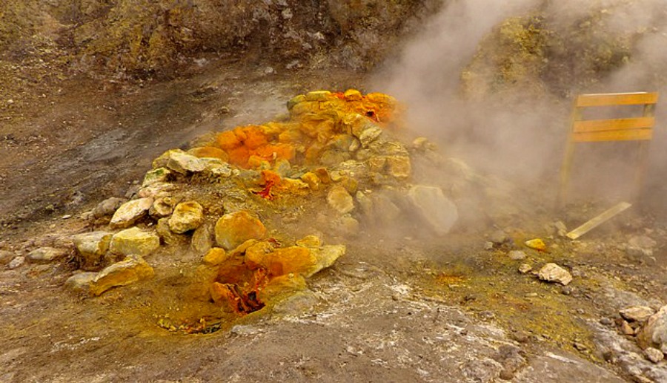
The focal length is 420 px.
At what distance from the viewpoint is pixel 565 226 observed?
5305mm

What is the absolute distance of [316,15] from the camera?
1104 centimetres

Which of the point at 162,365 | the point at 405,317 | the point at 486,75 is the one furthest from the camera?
the point at 486,75

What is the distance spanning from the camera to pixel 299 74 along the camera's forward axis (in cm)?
1034

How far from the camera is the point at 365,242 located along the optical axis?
493cm

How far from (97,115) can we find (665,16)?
10585 mm

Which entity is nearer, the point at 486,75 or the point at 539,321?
the point at 539,321

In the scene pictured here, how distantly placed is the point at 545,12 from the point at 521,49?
0.95 meters

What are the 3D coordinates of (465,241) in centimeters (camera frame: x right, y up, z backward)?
(162, -62, -511)

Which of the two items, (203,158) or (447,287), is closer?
(447,287)

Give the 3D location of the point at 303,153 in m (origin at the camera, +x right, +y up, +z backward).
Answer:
(-0.47, 0.59, -6.46)

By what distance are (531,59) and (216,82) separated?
706 centimetres

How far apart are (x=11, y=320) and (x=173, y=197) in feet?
6.49

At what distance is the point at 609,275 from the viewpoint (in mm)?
4438

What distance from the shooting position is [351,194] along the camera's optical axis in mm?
5461

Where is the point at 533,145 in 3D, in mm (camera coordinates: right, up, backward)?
(3123, 713, -6496)

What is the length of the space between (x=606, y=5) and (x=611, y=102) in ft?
9.62

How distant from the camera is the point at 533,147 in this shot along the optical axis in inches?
255

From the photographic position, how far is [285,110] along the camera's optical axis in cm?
848

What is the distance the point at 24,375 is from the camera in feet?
9.75

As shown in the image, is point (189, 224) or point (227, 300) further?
point (189, 224)

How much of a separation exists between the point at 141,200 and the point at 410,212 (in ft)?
11.0

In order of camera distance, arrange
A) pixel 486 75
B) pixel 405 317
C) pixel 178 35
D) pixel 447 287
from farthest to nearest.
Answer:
1. pixel 178 35
2. pixel 486 75
3. pixel 447 287
4. pixel 405 317
